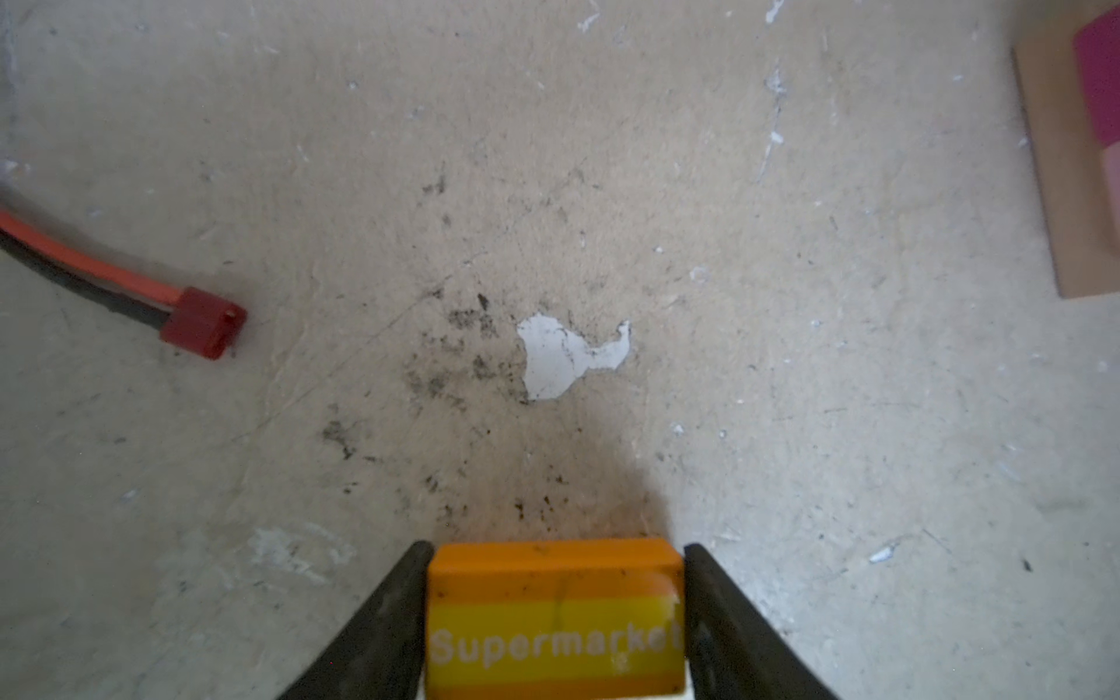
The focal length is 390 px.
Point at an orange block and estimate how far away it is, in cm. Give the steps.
Pixel: (555, 630)
Edges: (424, 625), (684, 617)
Apparent size = √((684 − 424)² + (625 − 617)²) = 260 px
Real size ≈ 5.4 cm
Depth = focal length × real size ÷ apparent size = 390 × 5.4 ÷ 260 = 8.1 cm
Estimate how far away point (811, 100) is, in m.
0.115
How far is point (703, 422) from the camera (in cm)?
10.6
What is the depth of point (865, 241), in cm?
11.3
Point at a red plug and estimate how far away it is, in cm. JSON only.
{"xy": [203, 322], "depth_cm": 9.1}
